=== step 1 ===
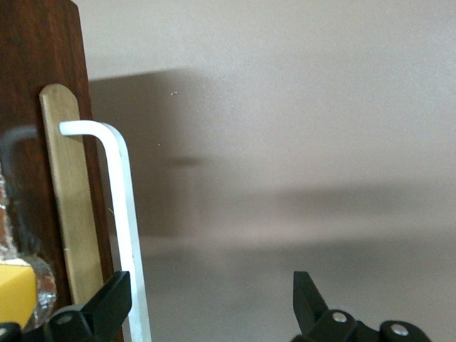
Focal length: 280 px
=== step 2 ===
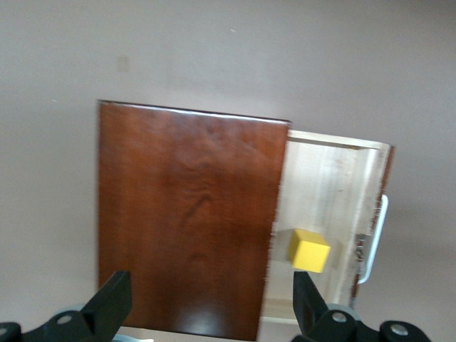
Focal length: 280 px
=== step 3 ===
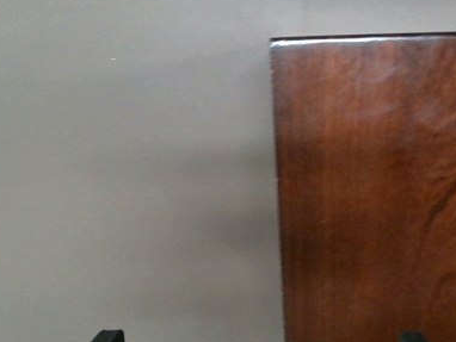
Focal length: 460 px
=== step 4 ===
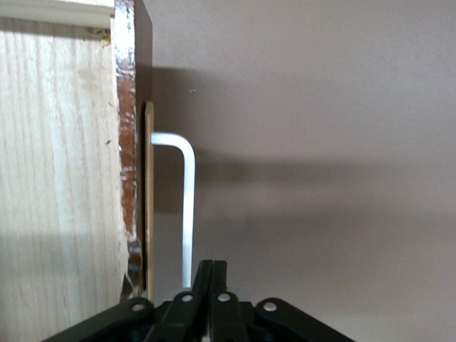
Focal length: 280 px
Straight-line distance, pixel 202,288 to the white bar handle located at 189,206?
6 centimeters
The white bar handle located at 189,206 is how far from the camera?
18 centimeters
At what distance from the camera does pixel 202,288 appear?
13 centimeters
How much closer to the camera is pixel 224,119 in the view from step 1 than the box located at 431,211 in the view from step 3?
8 centimeters
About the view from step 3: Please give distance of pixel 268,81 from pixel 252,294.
29 centimeters
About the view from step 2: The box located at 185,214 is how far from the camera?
39 centimeters
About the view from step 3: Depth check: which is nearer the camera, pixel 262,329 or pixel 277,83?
pixel 277,83
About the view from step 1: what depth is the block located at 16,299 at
13 centimeters
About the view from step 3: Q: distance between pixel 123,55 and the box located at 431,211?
40 centimeters
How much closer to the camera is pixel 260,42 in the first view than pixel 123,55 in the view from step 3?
31 centimeters
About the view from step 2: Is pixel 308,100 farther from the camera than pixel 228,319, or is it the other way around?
pixel 308,100
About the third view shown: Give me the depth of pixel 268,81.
56 centimeters
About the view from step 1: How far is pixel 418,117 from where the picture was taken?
26 centimeters
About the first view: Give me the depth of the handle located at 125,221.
14 centimeters
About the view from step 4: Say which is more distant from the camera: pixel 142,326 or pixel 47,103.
pixel 47,103
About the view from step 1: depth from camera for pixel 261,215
29 centimeters
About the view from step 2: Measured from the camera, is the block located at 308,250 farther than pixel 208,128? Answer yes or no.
yes
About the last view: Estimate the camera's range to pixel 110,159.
22 centimeters
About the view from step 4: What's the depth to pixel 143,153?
17 centimeters
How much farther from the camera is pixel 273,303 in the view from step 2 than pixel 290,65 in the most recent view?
17 centimeters
